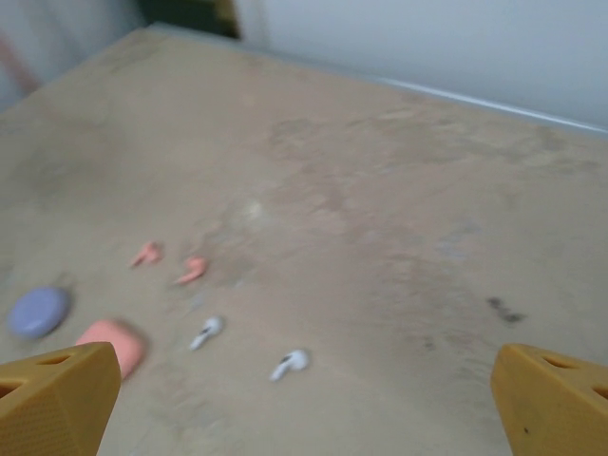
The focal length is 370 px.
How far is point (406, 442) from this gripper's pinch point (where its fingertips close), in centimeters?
22.9

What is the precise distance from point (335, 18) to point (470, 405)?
23.85 inches

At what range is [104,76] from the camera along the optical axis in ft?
2.151

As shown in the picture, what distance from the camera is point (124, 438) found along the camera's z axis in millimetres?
293

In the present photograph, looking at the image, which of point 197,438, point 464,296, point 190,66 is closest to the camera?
point 197,438

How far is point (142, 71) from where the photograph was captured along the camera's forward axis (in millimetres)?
651

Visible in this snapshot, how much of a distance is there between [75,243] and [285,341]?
0.908 ft

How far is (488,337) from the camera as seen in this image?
31.1 centimetres

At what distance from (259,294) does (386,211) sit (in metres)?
0.162

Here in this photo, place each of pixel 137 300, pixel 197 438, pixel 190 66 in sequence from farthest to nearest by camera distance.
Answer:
pixel 190 66 > pixel 137 300 > pixel 197 438

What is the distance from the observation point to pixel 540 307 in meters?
0.322

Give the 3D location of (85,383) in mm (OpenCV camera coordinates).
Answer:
(-49, 35, 82)

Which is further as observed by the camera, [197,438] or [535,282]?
[535,282]

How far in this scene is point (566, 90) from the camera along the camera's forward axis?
1.676 ft

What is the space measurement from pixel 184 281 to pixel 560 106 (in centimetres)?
56.3

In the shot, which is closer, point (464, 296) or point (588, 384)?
point (588, 384)

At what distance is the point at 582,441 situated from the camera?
0.215 feet

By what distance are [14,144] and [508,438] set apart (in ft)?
2.294

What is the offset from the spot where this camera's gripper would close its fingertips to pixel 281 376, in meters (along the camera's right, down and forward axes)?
(-0.021, 0.090, 0.217)

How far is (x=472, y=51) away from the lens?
0.543 m

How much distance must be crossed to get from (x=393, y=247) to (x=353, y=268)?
0.047m

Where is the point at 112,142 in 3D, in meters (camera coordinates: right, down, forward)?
(-0.279, -0.121, 0.533)

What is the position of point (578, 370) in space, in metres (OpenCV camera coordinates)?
(0.057, 0.030, 0.076)

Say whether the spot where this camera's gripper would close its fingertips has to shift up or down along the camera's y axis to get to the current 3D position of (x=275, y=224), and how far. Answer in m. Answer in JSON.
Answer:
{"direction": "up", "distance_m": 0.038}

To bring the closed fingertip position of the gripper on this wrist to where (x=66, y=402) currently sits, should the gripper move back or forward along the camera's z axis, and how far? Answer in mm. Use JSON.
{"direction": "back", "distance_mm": 18}

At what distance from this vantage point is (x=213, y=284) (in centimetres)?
37.2
